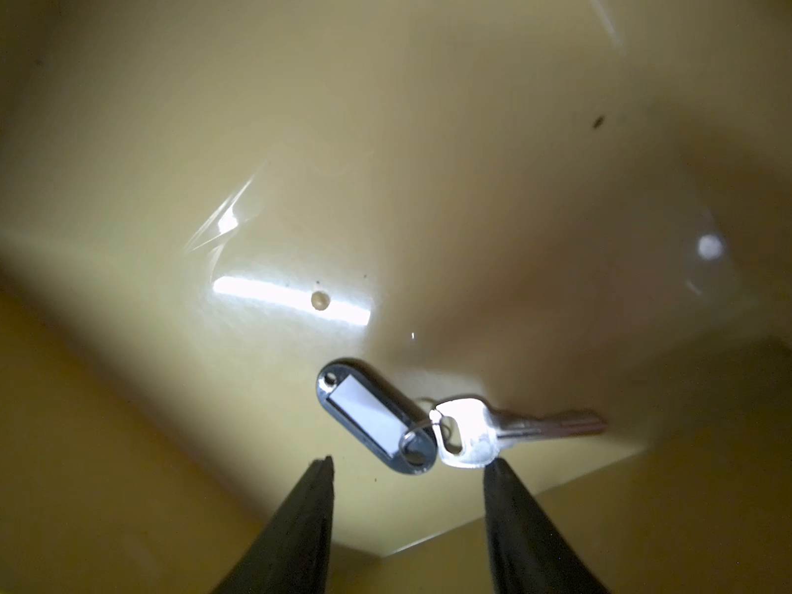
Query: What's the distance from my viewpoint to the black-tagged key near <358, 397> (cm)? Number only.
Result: 11.4
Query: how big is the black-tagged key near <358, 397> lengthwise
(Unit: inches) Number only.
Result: 2.0
